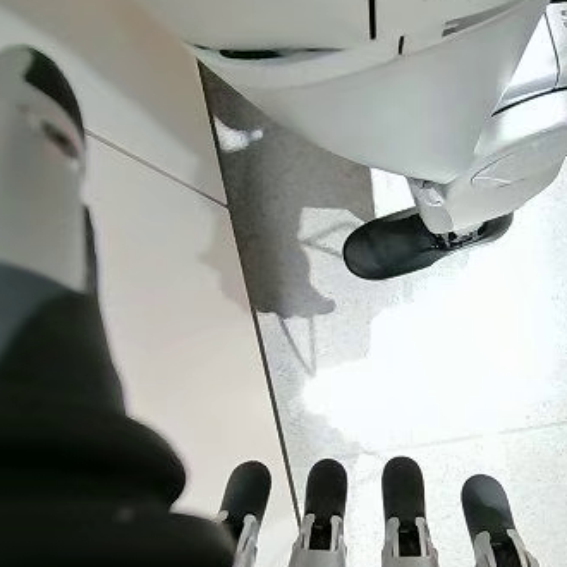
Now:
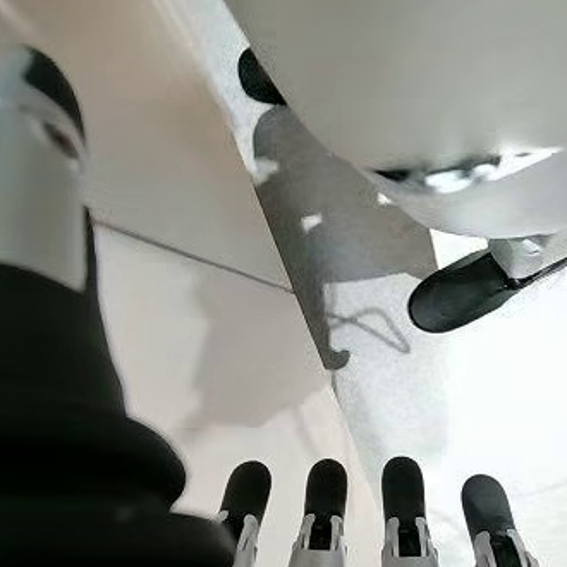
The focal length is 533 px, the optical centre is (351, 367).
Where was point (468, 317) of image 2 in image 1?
[399, 268]
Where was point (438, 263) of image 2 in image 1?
[376, 209]
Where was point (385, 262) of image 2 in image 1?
[330, 198]
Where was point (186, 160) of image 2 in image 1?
[118, 36]
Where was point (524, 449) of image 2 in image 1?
[425, 403]
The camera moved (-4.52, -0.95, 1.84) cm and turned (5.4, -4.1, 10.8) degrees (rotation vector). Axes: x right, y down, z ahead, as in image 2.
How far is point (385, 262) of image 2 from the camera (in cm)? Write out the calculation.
Same point in image 1: (330, 198)
Lens distortion: small
Corrected for the turn = (330, 198) rotated by (-5.4, 4.1, -10.8) degrees = (342, 255)
Shift in x = 342 - 385 = -43 px
Pixels from centre = 342 - 351 = -9 px
Depth = (focal length * move right - pixels from centre * move ahead) / shift = (533 * (-4.52) - (-9) * 1.84) / (-43) = (-2409.16 - (-16.56)) / (-43) = -2392.6 / (-43) = 55.6 cm
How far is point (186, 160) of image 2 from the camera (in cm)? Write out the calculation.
Same point in image 1: (118, 36)
Lens distortion: too large to triangulate
Depth by eye: about 34.3 cm
